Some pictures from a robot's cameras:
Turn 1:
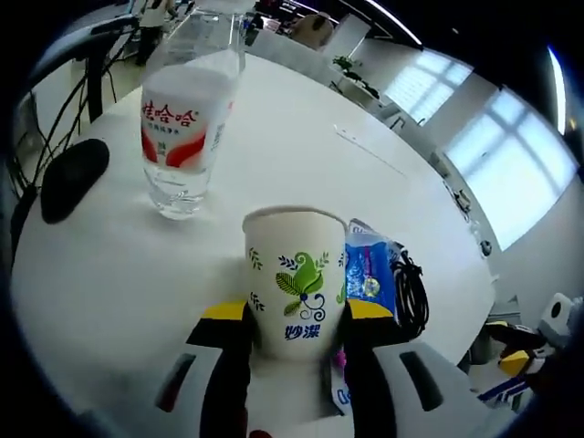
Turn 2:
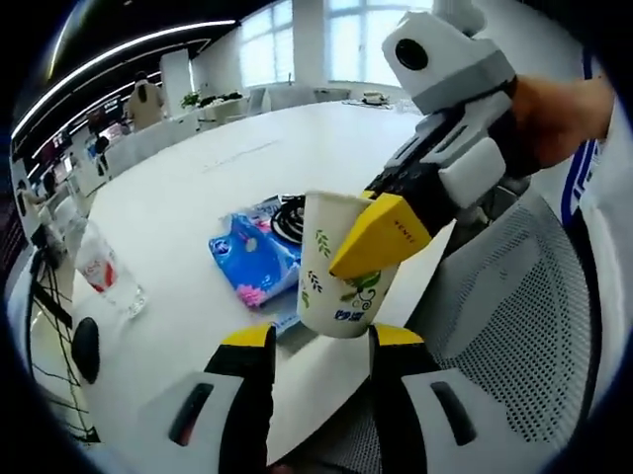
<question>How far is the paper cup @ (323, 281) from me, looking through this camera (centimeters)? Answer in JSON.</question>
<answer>{"answer_cm": 11.0}</answer>
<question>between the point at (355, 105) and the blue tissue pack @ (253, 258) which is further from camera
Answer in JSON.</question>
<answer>{"answer": "point at (355, 105)"}</answer>
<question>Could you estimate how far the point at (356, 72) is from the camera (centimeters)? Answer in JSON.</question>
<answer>{"answer_cm": 212.0}</answer>
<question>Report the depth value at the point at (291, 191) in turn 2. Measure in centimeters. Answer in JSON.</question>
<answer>{"answer_cm": 38.4}</answer>
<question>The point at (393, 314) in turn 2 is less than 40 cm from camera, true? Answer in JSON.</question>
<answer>{"answer": true}</answer>
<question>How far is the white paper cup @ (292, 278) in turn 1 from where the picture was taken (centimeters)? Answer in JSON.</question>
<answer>{"answer_cm": 8.6}</answer>
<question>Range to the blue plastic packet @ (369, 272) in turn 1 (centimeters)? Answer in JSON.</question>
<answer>{"answer_cm": 17.8}</answer>
